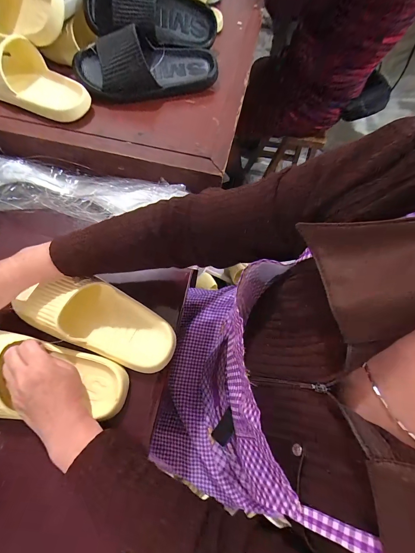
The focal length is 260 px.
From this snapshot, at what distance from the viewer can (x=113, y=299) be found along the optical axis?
37.4 cm

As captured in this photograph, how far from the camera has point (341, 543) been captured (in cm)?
16.7

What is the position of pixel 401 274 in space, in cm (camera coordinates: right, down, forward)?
(11.6, -0.1, 16.8)

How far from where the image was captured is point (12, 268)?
0.982 feet

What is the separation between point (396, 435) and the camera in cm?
16.0

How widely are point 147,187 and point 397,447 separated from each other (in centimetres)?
42.9

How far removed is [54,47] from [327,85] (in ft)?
2.803

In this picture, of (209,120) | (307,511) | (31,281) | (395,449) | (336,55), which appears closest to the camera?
(395,449)

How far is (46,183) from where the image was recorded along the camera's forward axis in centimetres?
47.0

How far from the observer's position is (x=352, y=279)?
7.34 inches

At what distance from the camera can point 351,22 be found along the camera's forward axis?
77.2 cm

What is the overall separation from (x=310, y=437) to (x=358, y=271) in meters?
0.142

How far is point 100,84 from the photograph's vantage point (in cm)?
47.7

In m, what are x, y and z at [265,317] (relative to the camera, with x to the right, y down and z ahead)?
(0.062, 0.047, 0.300)

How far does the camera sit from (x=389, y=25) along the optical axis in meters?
0.840

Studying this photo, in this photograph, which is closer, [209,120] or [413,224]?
[413,224]

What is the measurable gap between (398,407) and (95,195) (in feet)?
1.599

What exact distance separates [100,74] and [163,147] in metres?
0.186

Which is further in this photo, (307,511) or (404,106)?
(404,106)

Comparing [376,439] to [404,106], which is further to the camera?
[404,106]

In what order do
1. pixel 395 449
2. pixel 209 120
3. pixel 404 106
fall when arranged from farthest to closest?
1. pixel 404 106
2. pixel 209 120
3. pixel 395 449

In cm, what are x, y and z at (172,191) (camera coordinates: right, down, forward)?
(-6.1, -13.9, 42.5)

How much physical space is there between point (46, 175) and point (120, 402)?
0.430 m
